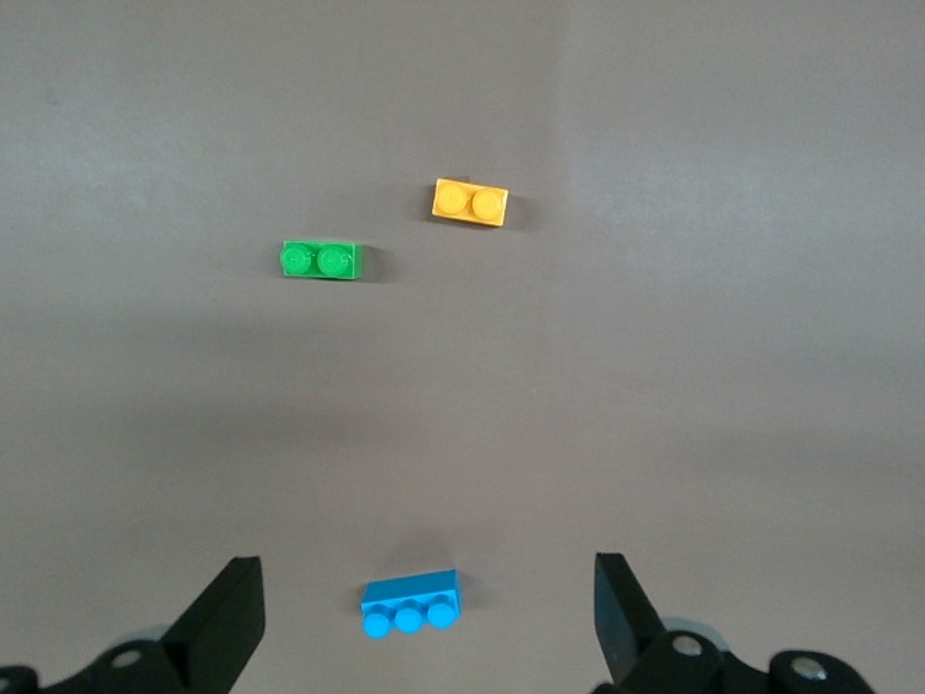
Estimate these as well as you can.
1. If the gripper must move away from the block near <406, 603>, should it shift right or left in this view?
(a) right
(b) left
a
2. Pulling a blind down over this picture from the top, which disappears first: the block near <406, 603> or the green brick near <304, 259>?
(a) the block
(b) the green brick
b
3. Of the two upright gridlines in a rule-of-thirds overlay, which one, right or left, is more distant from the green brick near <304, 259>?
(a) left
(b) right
b
